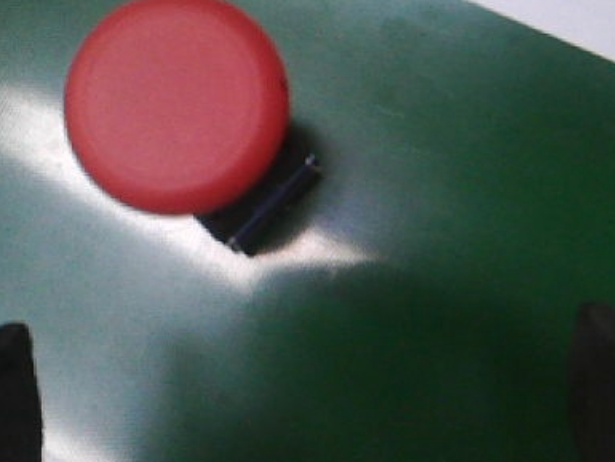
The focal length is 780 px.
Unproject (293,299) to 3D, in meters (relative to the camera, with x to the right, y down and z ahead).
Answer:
(-0.004, 0.017, 0.198)

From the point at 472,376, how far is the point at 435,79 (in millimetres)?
74

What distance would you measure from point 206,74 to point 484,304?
0.104m

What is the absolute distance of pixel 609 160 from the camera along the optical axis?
19.8cm

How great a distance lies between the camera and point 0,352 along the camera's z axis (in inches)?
4.04

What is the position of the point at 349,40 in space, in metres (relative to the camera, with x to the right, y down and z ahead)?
(0.011, -0.050, 0.203)

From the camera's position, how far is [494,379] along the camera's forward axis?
7.66 inches

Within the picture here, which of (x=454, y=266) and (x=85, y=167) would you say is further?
(x=454, y=266)

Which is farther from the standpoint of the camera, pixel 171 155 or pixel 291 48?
pixel 291 48

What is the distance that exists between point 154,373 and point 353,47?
9.7cm

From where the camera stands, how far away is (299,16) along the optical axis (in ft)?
0.668

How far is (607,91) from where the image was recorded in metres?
0.199

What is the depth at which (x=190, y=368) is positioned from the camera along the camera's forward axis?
0.197 metres

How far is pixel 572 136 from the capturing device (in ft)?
0.652

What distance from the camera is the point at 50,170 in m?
0.202

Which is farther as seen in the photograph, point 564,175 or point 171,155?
point 564,175

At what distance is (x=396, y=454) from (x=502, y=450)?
0.081 ft

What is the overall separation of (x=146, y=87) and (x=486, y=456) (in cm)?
12.3

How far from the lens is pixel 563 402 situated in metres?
0.194

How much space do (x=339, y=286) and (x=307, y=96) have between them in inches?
1.94

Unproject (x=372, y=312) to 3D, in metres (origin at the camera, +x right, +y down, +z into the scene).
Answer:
(0.016, 0.020, 0.197)
